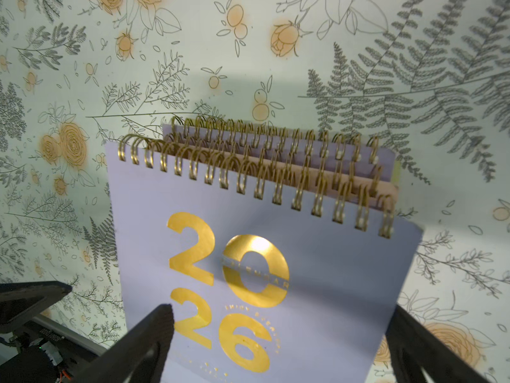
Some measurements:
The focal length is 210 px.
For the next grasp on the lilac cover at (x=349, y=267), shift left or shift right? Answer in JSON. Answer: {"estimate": "right"}
